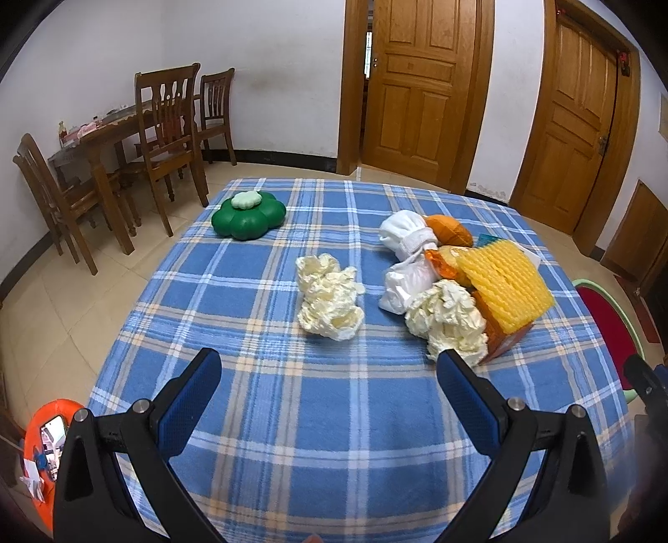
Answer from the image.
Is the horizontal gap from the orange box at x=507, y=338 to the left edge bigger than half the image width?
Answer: yes
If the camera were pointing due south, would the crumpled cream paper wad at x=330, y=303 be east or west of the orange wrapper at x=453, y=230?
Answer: east
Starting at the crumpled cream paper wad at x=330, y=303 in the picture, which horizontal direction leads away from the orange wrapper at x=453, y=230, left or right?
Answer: left
